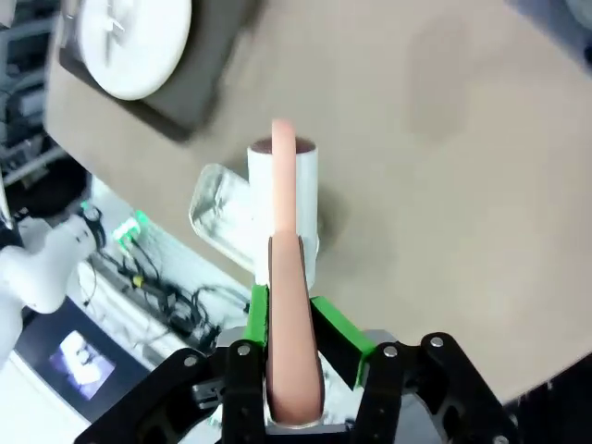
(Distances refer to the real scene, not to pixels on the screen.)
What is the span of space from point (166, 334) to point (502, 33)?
116.6cm

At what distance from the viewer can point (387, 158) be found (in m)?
0.386

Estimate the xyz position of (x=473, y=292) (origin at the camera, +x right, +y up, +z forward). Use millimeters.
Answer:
(253, -95, 431)

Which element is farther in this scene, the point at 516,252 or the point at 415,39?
the point at 516,252

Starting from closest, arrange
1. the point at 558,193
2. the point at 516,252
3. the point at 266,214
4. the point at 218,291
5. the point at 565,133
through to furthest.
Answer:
the point at 266,214 < the point at 565,133 < the point at 558,193 < the point at 516,252 < the point at 218,291

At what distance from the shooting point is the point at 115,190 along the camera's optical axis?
607 millimetres

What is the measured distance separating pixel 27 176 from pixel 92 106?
5.217 ft

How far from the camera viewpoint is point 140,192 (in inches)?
22.87

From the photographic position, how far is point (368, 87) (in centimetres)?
35.1

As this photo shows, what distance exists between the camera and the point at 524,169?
323 mm

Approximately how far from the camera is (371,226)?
44.1 cm

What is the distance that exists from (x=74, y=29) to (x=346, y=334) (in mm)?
662

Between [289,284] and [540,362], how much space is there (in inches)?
22.37

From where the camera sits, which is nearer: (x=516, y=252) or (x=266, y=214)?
(x=266, y=214)

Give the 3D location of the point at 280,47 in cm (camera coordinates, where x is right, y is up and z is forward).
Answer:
(-1.9, 21.3, 36.3)

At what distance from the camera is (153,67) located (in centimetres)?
41.8

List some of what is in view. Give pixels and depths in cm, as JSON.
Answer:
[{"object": "white roll", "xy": [305, 203], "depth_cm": 19.4}, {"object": "table", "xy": [444, 157], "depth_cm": 35.9}]

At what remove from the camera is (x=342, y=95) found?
367mm
